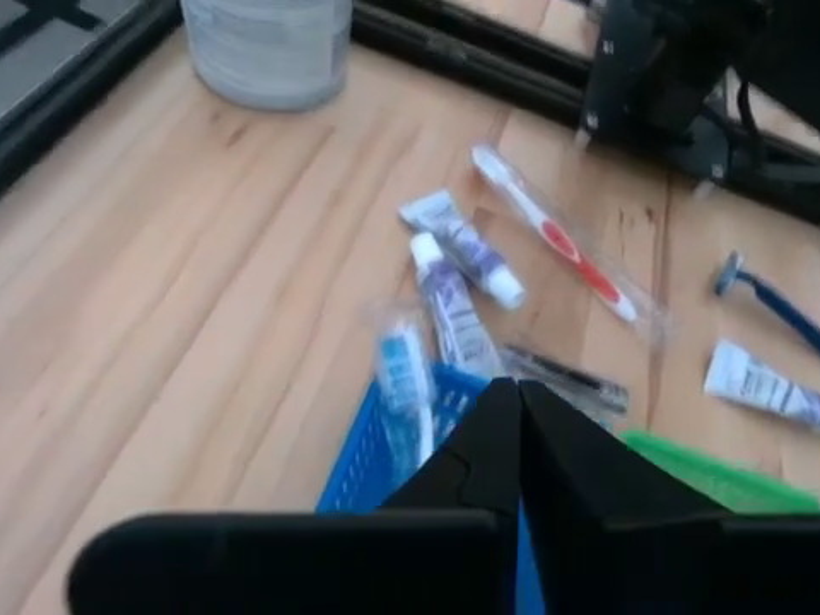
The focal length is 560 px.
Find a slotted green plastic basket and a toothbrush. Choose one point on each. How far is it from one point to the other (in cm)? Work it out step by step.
Slotted green plastic basket: pixel (749, 492), depth ≈ 27.0 cm
Toothbrush: pixel (494, 169), depth ≈ 38.1 cm
Offset across the image ≈ 22.2 cm
Depth offset = 38.1 − 27.0 = 11.1 cm
Straight-line distance = √(offset across the image² + depth offset²) = √(22.2² + 11.1²) = 24.8 cm
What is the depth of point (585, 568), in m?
0.064
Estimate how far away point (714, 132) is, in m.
0.452
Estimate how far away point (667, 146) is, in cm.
43.3
